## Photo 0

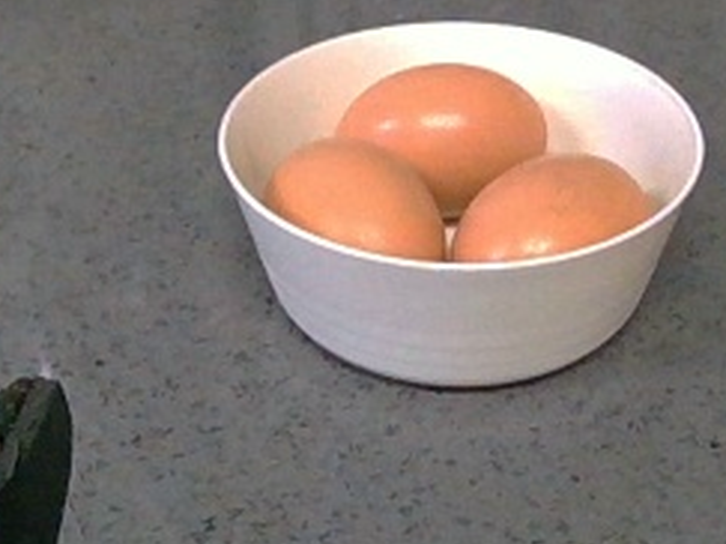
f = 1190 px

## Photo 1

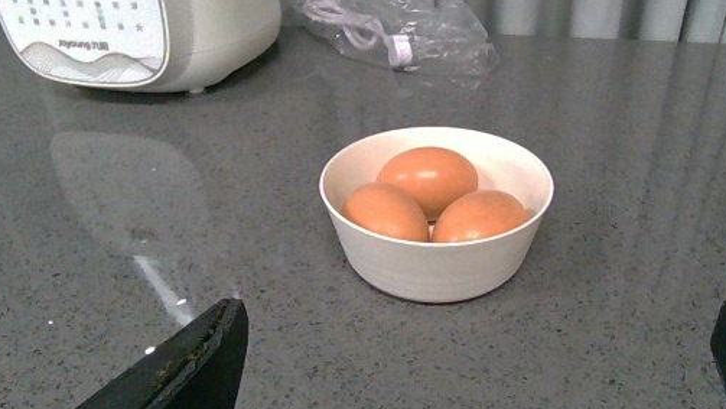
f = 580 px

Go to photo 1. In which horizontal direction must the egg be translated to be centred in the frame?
Left.
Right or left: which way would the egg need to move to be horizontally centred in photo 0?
Left.
